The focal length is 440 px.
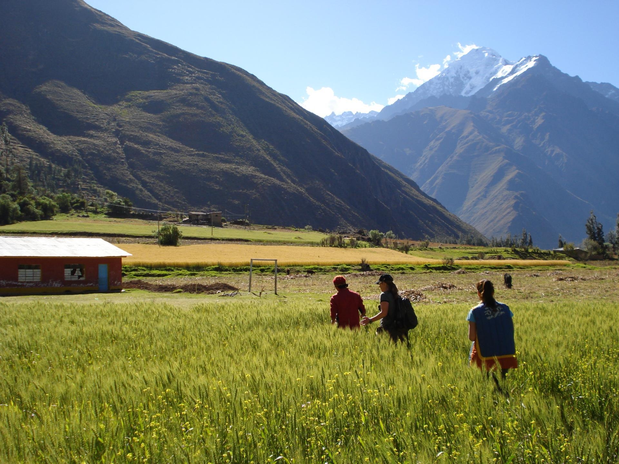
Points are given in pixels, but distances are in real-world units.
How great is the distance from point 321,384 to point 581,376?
316 cm

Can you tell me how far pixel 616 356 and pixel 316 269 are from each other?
39.7 meters

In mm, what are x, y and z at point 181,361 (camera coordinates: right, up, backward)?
(-1828, -1841, -6230)

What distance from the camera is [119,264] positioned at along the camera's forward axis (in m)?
30.0

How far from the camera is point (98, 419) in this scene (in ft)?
13.0

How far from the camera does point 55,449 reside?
332 cm

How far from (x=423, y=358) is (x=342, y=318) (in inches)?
122

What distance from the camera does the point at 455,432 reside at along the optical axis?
140 inches

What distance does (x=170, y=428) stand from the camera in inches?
152

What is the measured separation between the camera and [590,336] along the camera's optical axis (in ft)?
27.6

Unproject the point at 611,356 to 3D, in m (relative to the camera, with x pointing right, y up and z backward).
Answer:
(4.68, -1.93, -6.76)

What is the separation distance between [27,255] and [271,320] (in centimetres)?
2217

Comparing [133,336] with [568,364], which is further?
[133,336]

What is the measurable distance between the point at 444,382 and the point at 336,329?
3843mm

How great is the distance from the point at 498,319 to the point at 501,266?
55.6 metres

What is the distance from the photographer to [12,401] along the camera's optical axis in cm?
468

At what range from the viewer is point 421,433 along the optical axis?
3.41 meters

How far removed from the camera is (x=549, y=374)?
5.48m

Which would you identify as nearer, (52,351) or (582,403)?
(582,403)

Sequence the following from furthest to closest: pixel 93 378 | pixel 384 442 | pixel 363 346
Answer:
pixel 363 346
pixel 93 378
pixel 384 442

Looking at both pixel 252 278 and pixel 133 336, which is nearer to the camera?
pixel 133 336

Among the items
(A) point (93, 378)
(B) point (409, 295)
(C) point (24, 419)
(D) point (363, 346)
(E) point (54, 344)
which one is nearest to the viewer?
(C) point (24, 419)

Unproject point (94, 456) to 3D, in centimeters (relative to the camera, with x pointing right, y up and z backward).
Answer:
(-167, -175, -340)
